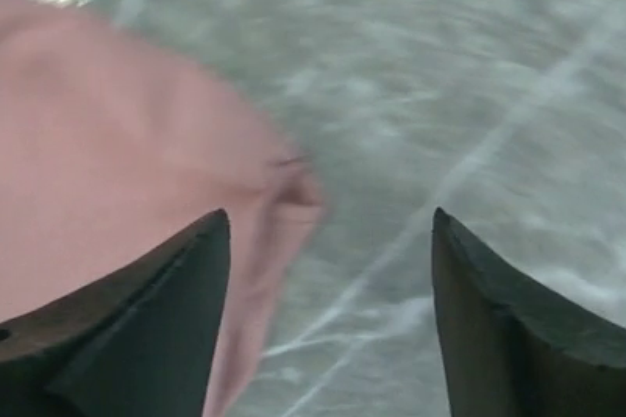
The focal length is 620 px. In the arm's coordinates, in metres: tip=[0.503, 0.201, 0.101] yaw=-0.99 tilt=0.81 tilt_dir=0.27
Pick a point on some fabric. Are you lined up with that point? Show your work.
Fabric: at (27, 146)
Going straight down, the gripper lands at: (270, 178)
Gap right in the picture ≈ -0.077 m
Gap up in the picture ≈ 0.016 m
Picture right, in the arm's axes = (cos(yaw), sin(yaw)) = (cos(-0.99), sin(-0.99)) = (0.549, -0.836)
Picture up, in the arm's axes = (-sin(yaw), cos(yaw)) = (0.836, 0.549)
Move = gap right * picture right + gap up * picture up = -0.077 * (0.549, -0.836) + 0.016 * (0.836, 0.549) = (-0.029, 0.073) m
Target = tip + move = (0.503, 0.201) + (-0.029, 0.073) = (0.474, 0.274) m
Distance to move = sqrt((-0.029)^2 + 0.073^2) = 0.079 m
Lined up (within 0.02 m)? 0.079 >= 0.02, so no
